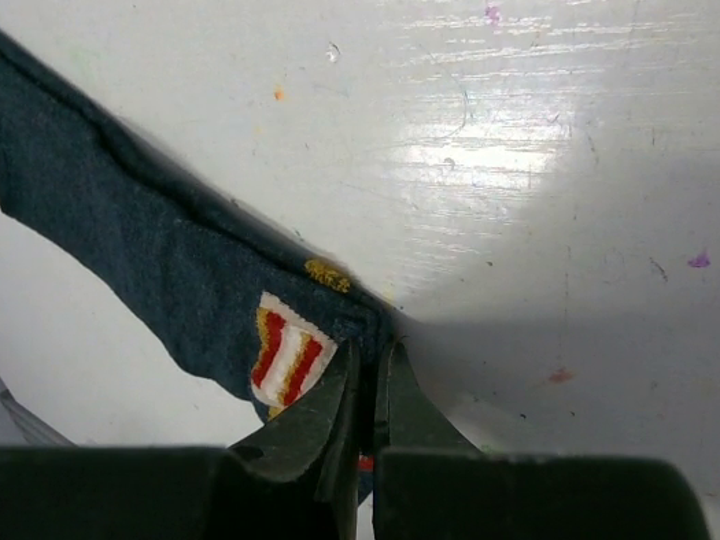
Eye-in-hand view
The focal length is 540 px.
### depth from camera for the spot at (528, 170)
It's roughly 10.0 centimetres from the lens.

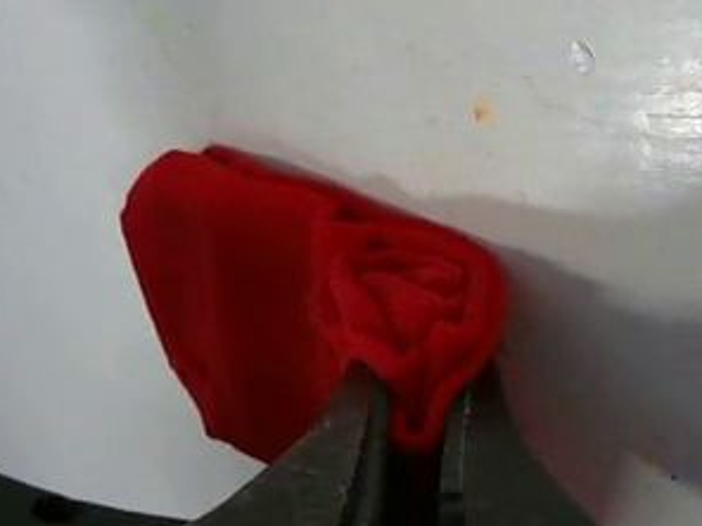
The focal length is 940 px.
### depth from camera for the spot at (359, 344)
It's roughly 14.0 centimetres from the lens.

